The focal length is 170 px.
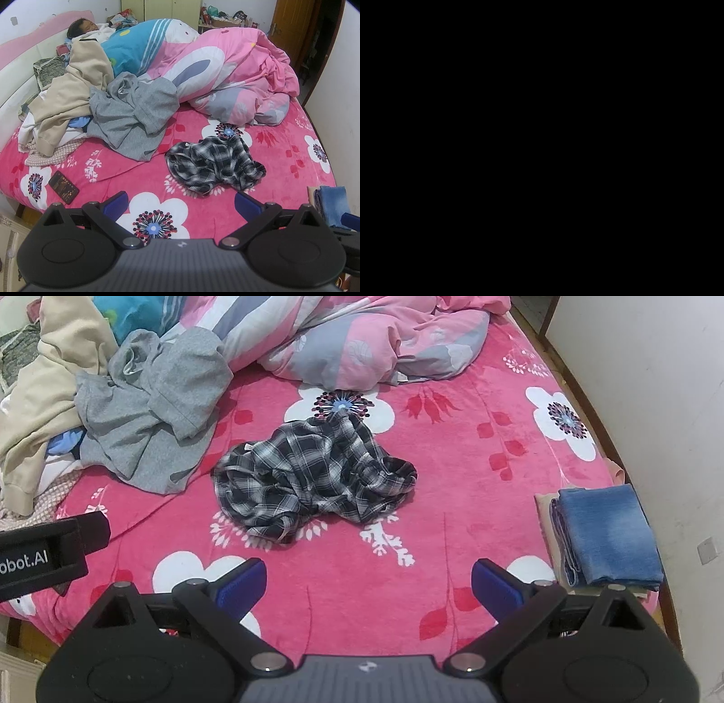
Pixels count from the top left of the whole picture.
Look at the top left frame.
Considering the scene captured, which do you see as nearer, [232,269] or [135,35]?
[232,269]

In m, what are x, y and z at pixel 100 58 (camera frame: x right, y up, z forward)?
(-0.382, 0.448, 0.634)

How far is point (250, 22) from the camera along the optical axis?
1.566 m

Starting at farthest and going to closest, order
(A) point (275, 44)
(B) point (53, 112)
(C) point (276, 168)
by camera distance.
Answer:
1. (A) point (275, 44)
2. (C) point (276, 168)
3. (B) point (53, 112)

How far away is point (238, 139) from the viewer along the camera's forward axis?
0.621 metres

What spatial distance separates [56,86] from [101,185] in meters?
0.535

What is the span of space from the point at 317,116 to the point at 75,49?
2.316 metres

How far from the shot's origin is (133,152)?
2.162 feet

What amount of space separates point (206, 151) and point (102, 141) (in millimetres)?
455

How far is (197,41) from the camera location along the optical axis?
0.742 m

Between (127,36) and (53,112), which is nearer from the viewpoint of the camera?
(53,112)

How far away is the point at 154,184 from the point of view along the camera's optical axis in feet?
1.976

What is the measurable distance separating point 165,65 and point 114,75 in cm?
26.6

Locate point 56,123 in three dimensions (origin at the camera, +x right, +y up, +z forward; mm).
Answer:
(-537, 130, 568)

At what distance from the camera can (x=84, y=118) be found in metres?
0.642

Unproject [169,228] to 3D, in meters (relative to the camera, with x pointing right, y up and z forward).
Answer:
(-0.038, -0.242, 0.514)

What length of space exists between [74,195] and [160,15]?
209.8cm

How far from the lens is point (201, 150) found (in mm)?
588

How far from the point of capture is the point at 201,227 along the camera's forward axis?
1.703ft

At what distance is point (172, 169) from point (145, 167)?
0.108 m

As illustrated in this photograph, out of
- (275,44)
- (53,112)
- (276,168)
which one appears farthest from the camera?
(275,44)

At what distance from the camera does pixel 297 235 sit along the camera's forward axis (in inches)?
2.10

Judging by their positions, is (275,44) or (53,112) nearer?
(53,112)
